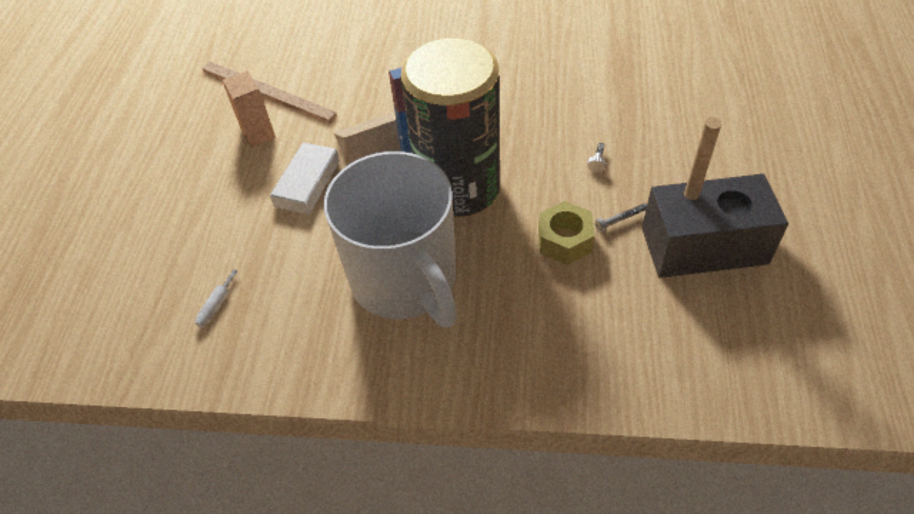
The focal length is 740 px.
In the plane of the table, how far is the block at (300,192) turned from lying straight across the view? around 72°
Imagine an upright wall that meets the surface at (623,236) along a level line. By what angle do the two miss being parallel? around 90°
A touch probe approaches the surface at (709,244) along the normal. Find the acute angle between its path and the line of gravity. around 90°
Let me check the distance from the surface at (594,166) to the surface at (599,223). around 0.061 m
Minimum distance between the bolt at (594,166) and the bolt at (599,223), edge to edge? around 0.044 m
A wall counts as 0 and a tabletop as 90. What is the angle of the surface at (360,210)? around 1°
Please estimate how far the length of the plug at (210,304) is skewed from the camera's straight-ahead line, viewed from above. around 25°
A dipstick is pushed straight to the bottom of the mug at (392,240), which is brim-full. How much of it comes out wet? around 0.082 m
